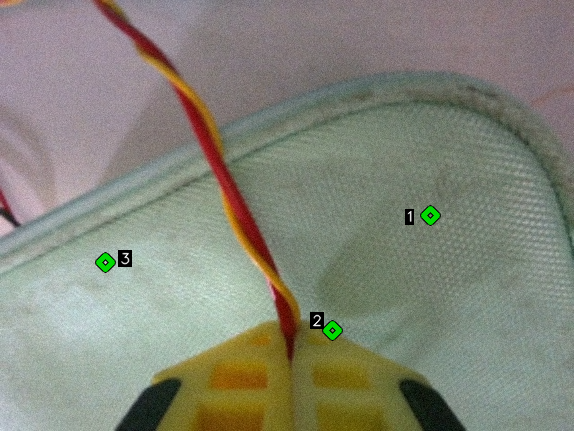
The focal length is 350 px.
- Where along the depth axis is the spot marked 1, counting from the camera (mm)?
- approximately 79 mm
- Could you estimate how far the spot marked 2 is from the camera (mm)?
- approximately 97 mm
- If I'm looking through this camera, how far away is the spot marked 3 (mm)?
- approximately 97 mm
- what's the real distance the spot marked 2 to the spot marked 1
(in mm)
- approximately 42 mm
